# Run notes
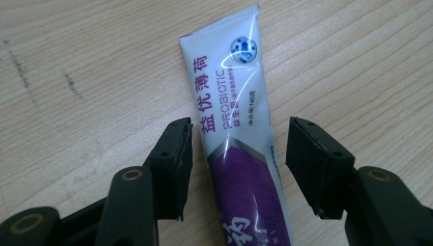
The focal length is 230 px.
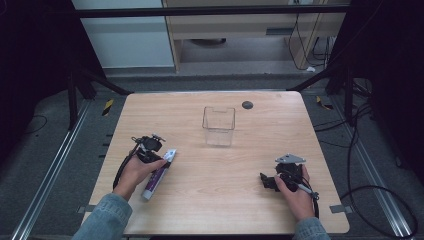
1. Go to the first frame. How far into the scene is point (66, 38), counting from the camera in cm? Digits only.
12.5
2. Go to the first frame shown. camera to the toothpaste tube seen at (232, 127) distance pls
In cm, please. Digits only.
10.1
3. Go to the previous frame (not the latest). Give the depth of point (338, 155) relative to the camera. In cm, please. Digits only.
7.0
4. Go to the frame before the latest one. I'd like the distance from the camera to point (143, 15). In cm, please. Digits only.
12.9
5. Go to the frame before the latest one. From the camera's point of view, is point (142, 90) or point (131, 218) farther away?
point (142, 90)
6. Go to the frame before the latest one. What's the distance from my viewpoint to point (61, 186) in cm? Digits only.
11.8
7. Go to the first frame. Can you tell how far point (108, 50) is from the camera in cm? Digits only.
12.6
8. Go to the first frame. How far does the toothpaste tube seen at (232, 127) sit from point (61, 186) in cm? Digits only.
9.6
